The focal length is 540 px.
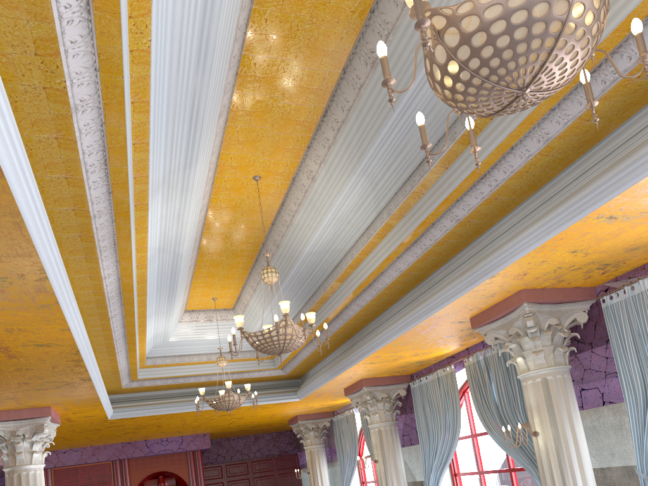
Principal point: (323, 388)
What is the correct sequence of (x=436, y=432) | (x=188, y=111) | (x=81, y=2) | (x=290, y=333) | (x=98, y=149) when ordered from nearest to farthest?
(x=81, y=2)
(x=98, y=149)
(x=188, y=111)
(x=290, y=333)
(x=436, y=432)

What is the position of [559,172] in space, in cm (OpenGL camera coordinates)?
(204, 187, -469)

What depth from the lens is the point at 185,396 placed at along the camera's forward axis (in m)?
11.8

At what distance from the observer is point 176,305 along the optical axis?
863cm

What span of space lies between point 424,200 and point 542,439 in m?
3.07

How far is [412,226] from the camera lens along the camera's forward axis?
5637mm

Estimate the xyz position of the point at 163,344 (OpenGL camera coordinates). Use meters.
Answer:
(-3.10, 0.85, -10.46)

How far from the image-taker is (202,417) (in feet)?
41.6

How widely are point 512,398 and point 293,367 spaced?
483 cm

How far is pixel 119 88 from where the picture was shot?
3.15 meters

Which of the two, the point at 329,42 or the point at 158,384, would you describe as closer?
the point at 329,42

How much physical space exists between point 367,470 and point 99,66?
12.6 m

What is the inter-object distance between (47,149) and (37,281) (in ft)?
3.27

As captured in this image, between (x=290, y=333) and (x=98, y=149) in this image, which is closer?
(x=98, y=149)

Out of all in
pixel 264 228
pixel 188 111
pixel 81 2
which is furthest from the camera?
pixel 264 228

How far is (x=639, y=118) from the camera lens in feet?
13.1

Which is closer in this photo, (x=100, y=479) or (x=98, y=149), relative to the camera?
(x=98, y=149)

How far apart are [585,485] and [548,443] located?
60 cm

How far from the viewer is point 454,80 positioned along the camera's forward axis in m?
2.10

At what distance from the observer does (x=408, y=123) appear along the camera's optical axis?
4754 millimetres

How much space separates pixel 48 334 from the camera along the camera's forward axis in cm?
522

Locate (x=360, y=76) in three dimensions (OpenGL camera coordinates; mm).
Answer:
(308, 2643, -4594)

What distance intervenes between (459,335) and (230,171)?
12.9 ft
